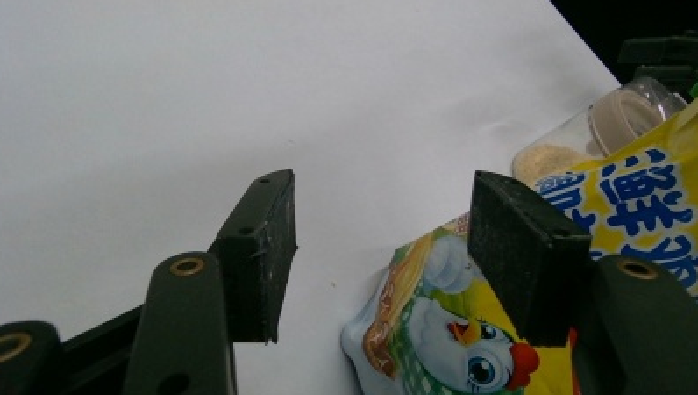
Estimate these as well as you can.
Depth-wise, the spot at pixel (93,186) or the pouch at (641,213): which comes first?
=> Closer: the pouch at (641,213)
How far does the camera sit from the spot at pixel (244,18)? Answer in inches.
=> 11.0 in.
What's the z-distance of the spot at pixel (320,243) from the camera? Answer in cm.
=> It's about 22.8 cm away.
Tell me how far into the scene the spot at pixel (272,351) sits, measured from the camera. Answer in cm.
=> Approximately 18.9 cm.
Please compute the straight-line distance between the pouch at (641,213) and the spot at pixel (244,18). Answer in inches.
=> Somewhere around 10.7 in.
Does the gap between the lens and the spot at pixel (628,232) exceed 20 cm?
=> no
